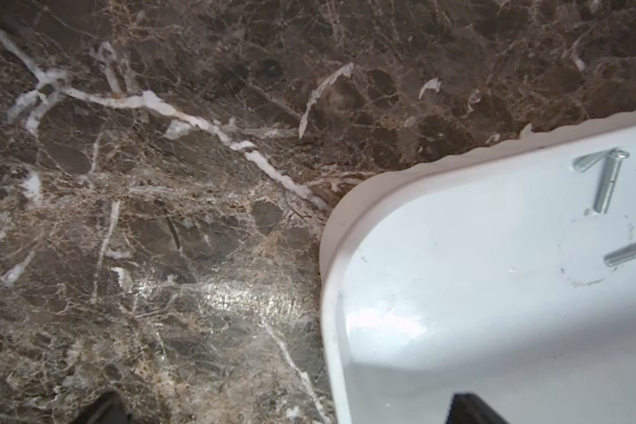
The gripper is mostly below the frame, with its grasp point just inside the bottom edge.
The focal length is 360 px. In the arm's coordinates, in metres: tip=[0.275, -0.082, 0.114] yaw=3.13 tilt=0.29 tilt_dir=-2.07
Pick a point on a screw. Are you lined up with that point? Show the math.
Screw: pixel (602, 203)
Going straight down, the gripper lands at: (262, 265)
Gap right in the picture ≈ 0.195 m
Gap up in the picture ≈ 0.028 m
Picture right, in the arm's axes = (cos(yaw), sin(yaw)) = (cos(3.13), sin(3.13)) = (-1.000, 0.012)
Picture up, in the arm's axes = (-sin(yaw), cos(yaw)) = (-0.012, -1.000)
Move = gap right * picture right + gap up * picture up = 0.195 * (-1.000, 0.012) + 0.028 * (-0.012, -1.000) = (-0.195, -0.026) m
Goal = tip + move = (0.275, -0.082) + (-0.195, -0.026) = (0.080, -0.108) m
Distance to move = sqrt((-0.195)^2 + (-0.026)^2) = 0.197 m
Lined up (within 0.02 m)? 0.197 >= 0.02, so no
